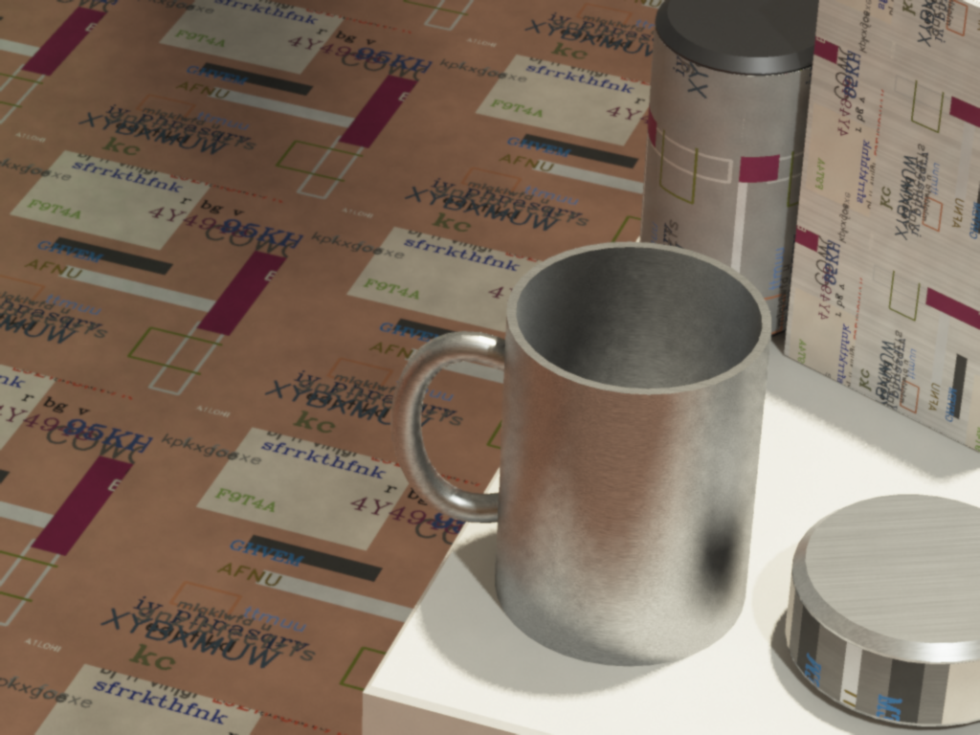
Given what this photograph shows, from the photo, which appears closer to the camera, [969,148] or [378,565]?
[969,148]

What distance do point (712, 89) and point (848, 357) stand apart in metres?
0.113

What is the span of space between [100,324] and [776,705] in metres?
1.625

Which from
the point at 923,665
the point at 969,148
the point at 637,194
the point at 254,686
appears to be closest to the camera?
the point at 923,665

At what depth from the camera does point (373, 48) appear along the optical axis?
3.091 meters

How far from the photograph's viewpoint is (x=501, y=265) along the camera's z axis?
283.4 cm

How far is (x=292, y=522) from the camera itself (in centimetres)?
256.6

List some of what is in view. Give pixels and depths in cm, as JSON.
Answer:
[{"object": "can", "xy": [730, 135], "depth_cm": 128.5}]

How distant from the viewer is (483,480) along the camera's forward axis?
2.612 metres

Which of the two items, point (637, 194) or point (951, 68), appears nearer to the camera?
point (951, 68)

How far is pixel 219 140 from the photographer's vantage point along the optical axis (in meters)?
2.966

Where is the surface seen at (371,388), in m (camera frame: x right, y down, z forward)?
(-0.087, 0.015, 2.698)

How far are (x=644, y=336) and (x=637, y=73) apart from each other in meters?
1.875

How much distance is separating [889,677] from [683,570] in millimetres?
74

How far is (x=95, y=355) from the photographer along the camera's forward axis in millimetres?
2719

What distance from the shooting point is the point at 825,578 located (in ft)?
3.861

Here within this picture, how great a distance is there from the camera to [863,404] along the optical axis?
1314 millimetres

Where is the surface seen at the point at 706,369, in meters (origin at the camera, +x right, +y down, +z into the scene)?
(0.072, 0.001, 1.211)
